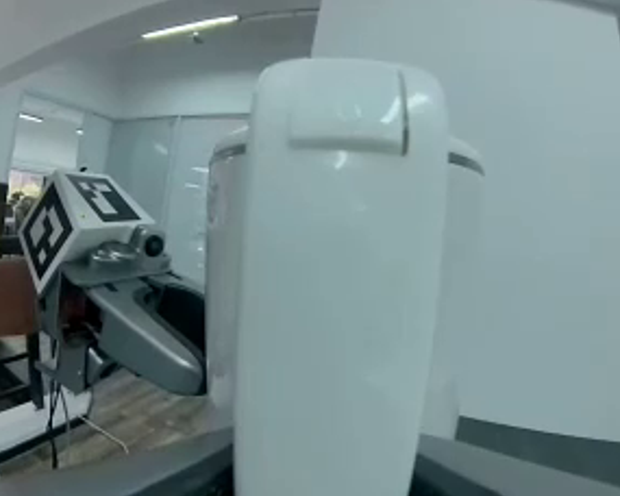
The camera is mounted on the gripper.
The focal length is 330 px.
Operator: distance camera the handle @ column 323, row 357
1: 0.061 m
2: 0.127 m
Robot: 1
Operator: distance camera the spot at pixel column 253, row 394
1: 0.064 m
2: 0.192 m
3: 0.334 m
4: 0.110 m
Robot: 1
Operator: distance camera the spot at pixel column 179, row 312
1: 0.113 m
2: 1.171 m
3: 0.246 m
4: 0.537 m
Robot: 3
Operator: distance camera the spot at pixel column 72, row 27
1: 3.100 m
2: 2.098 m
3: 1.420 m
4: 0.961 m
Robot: 3
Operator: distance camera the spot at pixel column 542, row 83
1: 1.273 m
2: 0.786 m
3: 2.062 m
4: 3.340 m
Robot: 2
